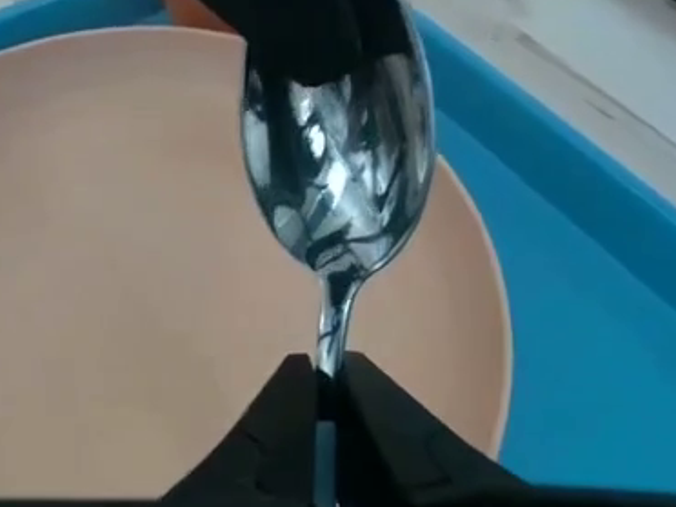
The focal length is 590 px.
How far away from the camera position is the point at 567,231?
0.954 feet

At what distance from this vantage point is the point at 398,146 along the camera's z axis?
0.100 meters

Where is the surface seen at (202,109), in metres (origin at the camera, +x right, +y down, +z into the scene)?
(-0.062, -0.066, 0.267)

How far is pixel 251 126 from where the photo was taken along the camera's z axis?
104 millimetres

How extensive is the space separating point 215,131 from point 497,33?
0.199 m

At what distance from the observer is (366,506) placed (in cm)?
7.2

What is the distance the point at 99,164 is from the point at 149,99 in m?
0.038

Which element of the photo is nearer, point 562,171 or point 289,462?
point 289,462

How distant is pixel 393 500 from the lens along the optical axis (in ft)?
0.205

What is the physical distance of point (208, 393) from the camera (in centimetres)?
22.4

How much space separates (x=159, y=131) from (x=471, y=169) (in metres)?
0.153

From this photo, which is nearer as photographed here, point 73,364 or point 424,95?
point 424,95

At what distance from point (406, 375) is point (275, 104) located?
0.463 feet

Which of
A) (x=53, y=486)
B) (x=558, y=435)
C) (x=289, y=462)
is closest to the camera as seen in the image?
(x=289, y=462)

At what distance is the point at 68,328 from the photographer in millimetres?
230

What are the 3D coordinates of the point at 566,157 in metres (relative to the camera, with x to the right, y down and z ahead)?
(0.101, -0.043, 0.283)

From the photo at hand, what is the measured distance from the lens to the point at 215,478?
0.060 m

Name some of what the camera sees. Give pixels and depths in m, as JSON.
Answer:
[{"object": "spoon", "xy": [335, 124], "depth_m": 0.101}]
